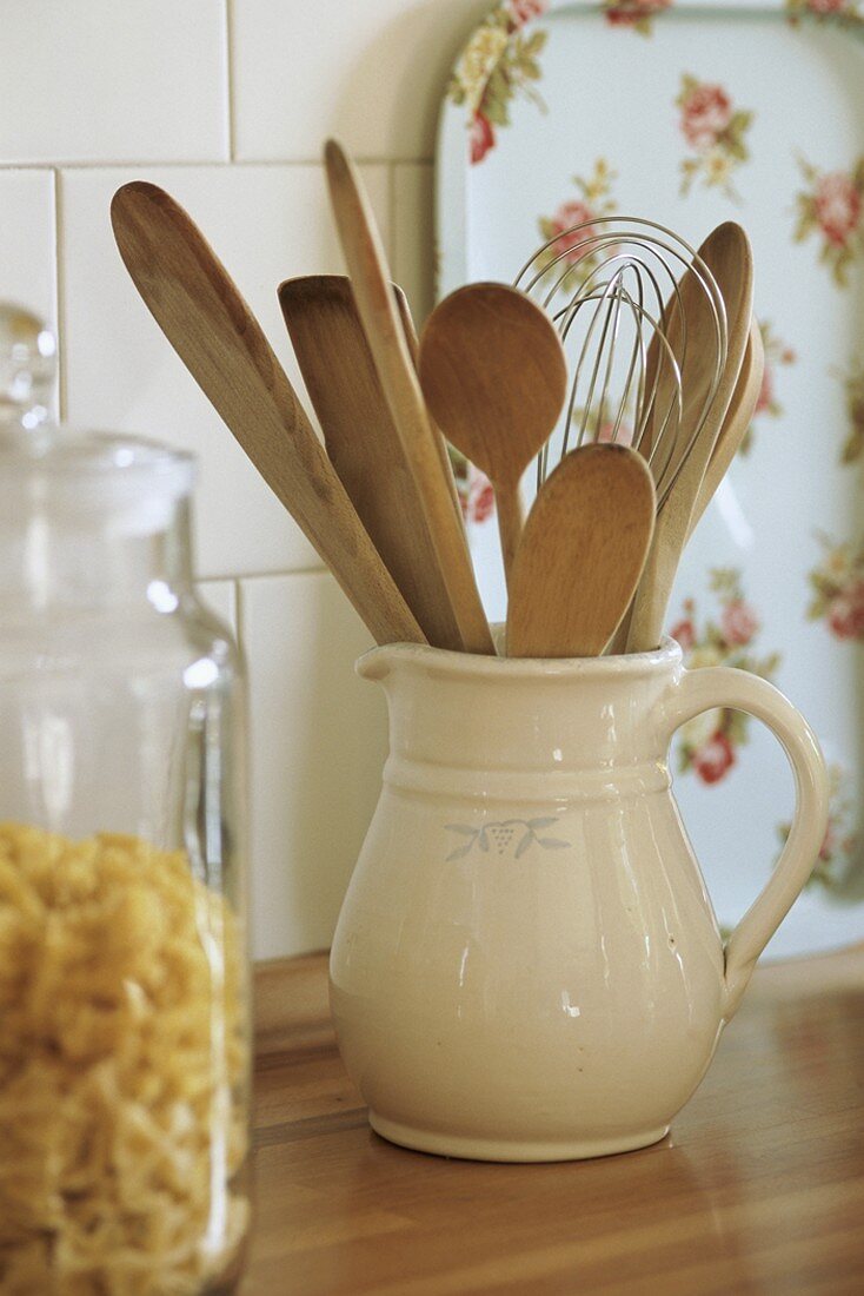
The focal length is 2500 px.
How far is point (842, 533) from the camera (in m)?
1.148
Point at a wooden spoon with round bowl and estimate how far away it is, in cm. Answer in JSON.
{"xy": [494, 388], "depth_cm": 79.4}
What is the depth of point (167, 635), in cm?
76.6
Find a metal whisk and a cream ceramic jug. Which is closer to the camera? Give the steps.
Metal whisk: at (630, 338), depth ≈ 108.4 cm
Cream ceramic jug: at (544, 905), depth ≈ 84.0 cm
Compare the depths: 84.0 < 108.4
Answer: cream ceramic jug
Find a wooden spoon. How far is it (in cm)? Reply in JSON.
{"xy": [405, 392], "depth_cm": 79.0}
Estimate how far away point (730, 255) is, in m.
0.895
